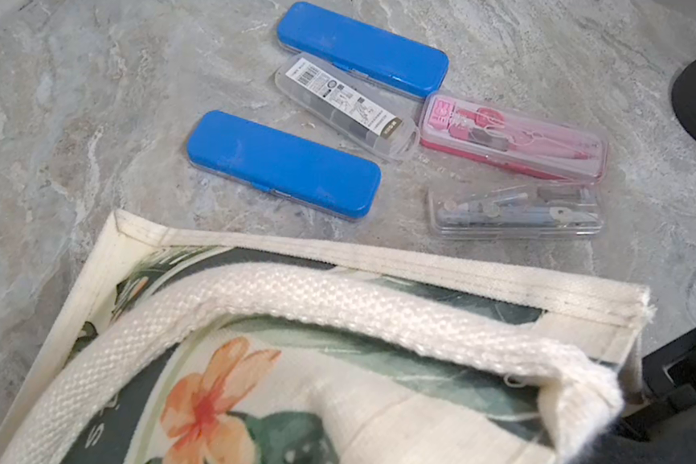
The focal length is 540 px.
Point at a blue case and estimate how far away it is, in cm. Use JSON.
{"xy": [271, 159], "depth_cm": 44.1}
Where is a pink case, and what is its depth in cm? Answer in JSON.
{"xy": [496, 136], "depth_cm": 45.5}
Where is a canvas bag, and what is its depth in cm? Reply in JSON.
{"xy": [195, 451], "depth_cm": 13.5}
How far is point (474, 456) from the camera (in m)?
0.09
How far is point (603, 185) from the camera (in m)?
0.46
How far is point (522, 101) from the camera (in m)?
0.49
